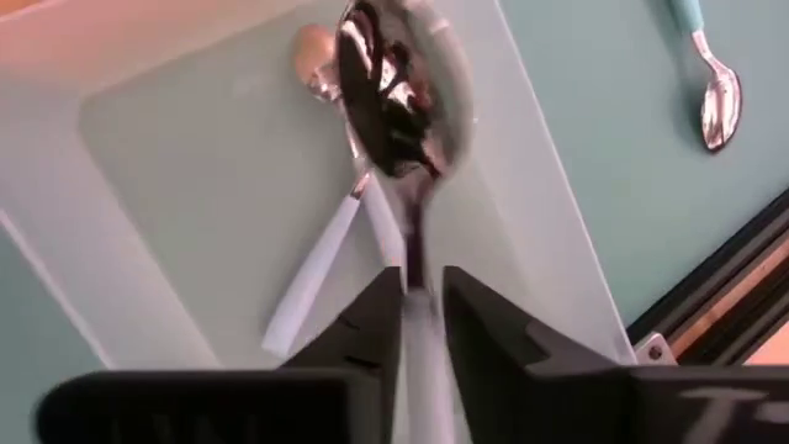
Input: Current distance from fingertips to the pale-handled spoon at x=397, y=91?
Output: 5.6 cm
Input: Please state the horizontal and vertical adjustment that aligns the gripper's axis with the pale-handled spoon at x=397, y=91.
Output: 1.0 cm to the left and 5.1 cm up
